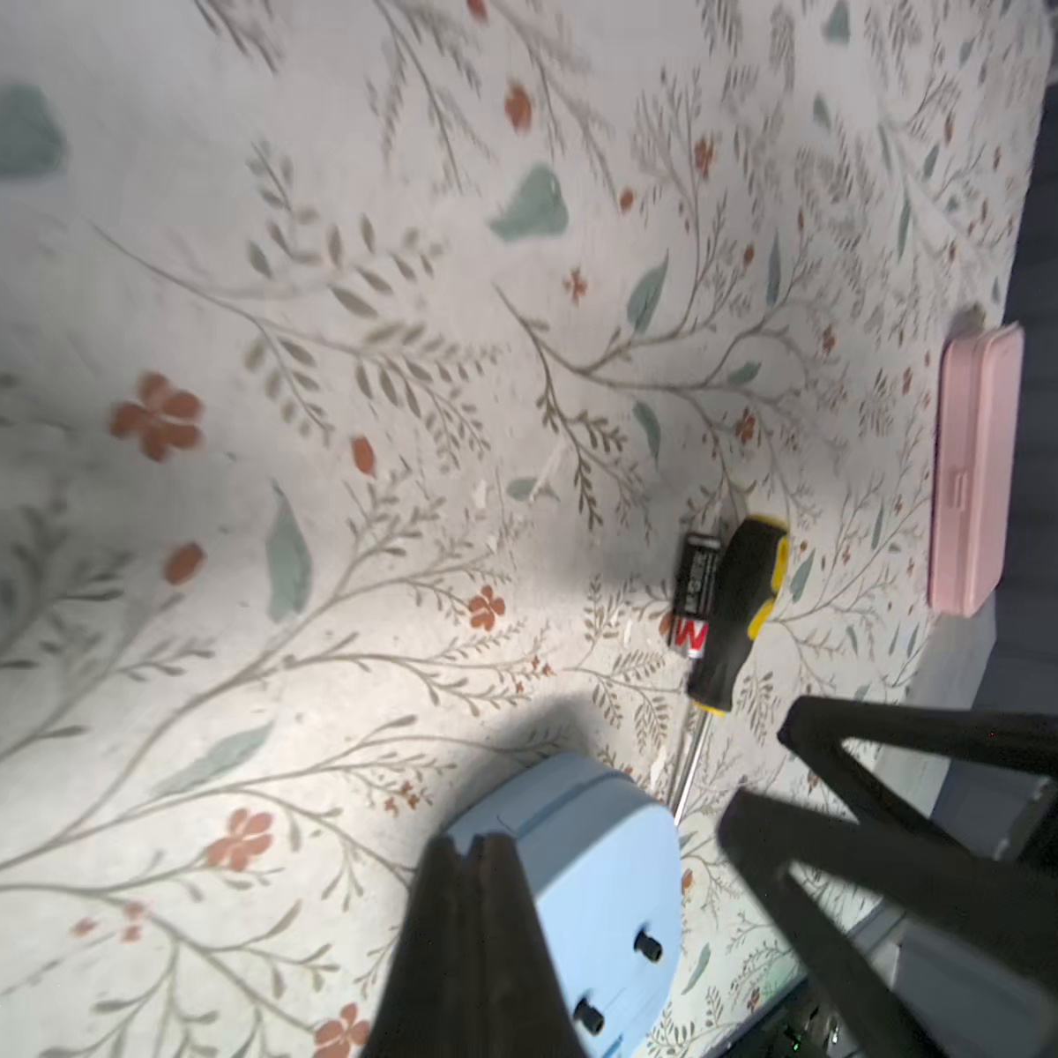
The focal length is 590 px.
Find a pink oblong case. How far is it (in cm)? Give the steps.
Pixel: (982, 361)
Endpoints: (960, 613), (984, 332)
Size in the image = sqrt((984 - 960)**2 + (613 - 332)**2) = 282 px
True size ~ 19.4 cm
Depth = focal length * true size / size in the image = 590 * 19.4 / 282 = 40.6 cm
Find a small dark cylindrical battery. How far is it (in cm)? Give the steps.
Pixel: (700, 553)
Endpoints: (684, 653), (703, 534)
Size in the image = sqrt((703 - 684)**2 + (653 - 534)**2) = 121 px
True size ~ 4.5 cm
Depth = focal length * true size / size in the image = 590 * 4.5 / 121 = 21.9 cm
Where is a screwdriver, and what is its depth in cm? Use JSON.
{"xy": [753, 563], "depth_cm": 24.4}
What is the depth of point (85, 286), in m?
0.110
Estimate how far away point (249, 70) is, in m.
0.122
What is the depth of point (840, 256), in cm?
30.0
